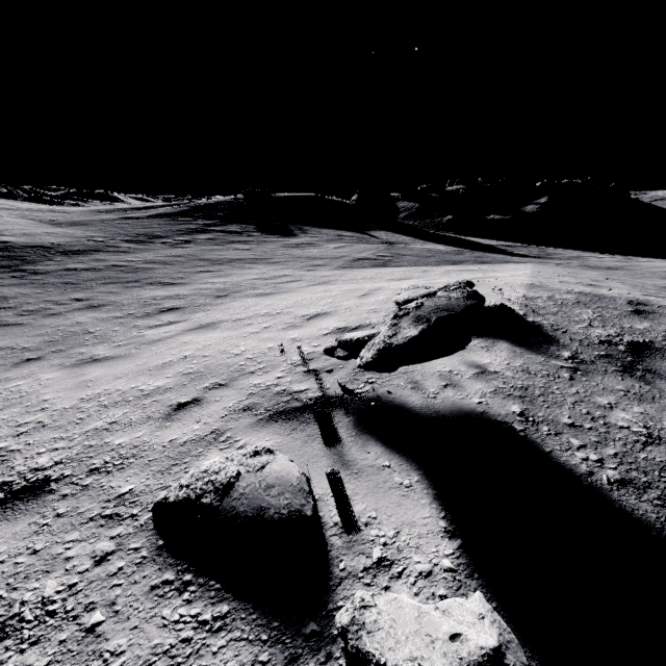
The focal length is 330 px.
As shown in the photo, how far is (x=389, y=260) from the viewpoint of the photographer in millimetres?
13602

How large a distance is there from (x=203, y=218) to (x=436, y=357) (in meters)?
26.4

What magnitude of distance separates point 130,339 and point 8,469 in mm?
3617

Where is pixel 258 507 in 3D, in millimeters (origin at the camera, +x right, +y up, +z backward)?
(-417, -976, -1865)

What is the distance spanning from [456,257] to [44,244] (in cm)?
1873

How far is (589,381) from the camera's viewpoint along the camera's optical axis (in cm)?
300

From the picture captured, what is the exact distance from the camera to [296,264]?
42.9ft

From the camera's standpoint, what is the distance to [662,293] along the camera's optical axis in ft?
22.6

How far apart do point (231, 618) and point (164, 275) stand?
1188 centimetres

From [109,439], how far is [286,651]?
8.14ft

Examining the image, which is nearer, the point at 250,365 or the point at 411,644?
the point at 411,644

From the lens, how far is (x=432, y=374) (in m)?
3.25

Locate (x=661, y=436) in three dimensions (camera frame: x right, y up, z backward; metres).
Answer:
(2.35, -0.74, -2.38)

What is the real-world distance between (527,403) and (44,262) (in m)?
16.5

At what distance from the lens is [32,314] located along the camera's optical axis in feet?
25.9

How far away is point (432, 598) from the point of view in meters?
1.46

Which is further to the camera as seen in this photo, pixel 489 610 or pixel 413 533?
pixel 413 533

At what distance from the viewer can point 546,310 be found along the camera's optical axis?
14.8 feet

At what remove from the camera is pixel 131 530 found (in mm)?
2033

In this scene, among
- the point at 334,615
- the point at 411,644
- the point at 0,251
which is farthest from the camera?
the point at 0,251

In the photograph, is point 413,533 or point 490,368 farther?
point 490,368

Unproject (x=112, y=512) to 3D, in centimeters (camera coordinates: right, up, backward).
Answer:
(-145, -118, -219)

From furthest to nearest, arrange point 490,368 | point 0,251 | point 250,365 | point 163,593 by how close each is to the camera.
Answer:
1. point 0,251
2. point 250,365
3. point 490,368
4. point 163,593
